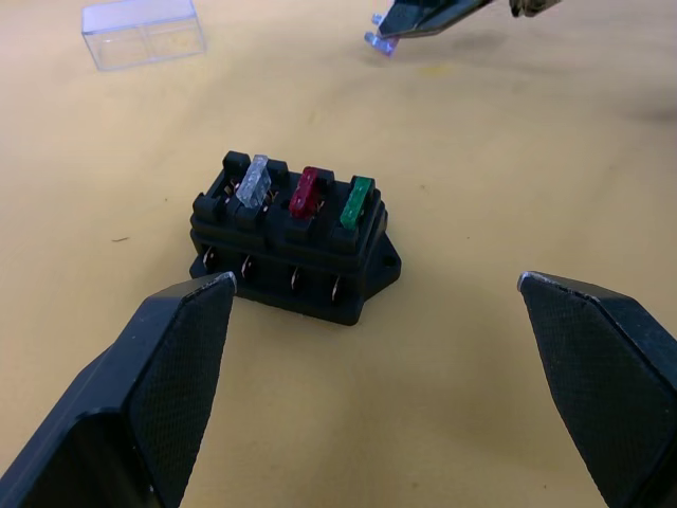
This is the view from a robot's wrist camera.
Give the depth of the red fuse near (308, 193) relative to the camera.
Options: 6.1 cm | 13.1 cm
13.1 cm
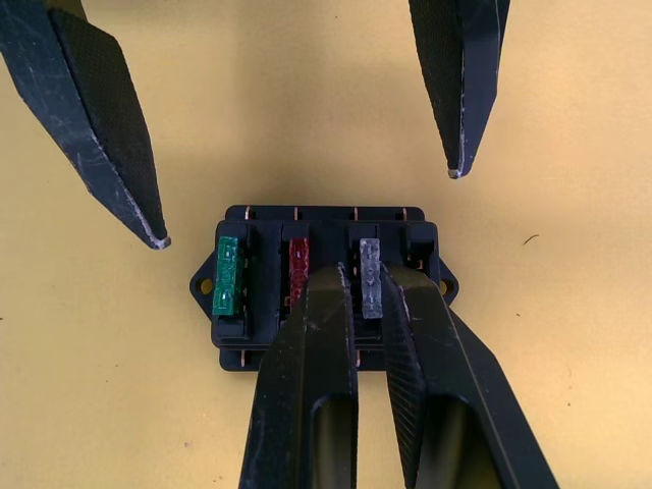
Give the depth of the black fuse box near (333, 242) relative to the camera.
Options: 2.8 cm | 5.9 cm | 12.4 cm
12.4 cm
